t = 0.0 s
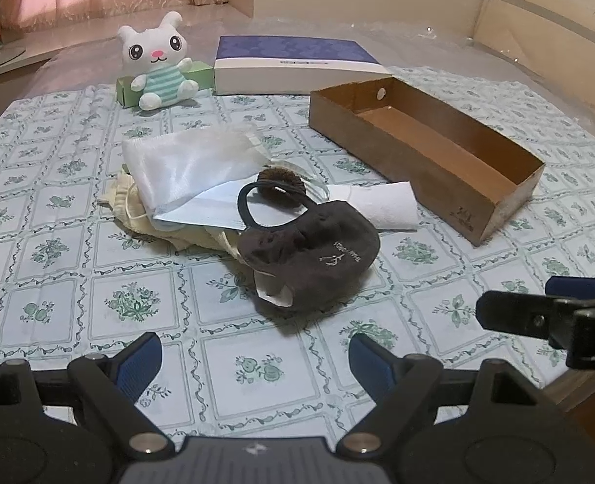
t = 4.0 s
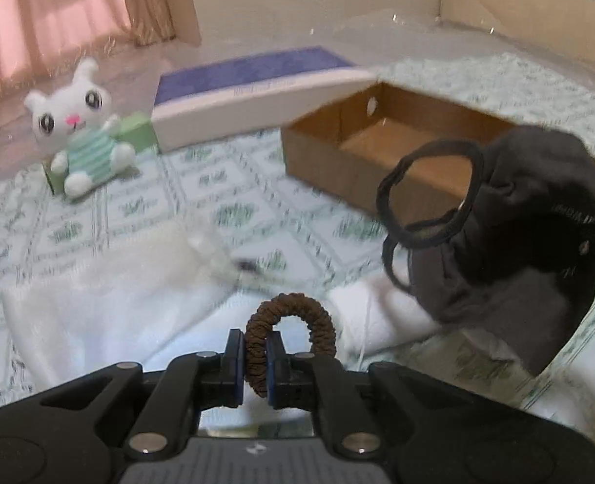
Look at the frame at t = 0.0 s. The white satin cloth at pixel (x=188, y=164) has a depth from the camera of 35 cm.
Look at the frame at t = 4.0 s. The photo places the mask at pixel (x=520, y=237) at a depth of 15 cm.
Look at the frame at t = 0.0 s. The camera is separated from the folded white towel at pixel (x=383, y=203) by 41 cm.
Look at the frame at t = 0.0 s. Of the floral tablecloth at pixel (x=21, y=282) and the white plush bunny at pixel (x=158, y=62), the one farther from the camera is the white plush bunny.
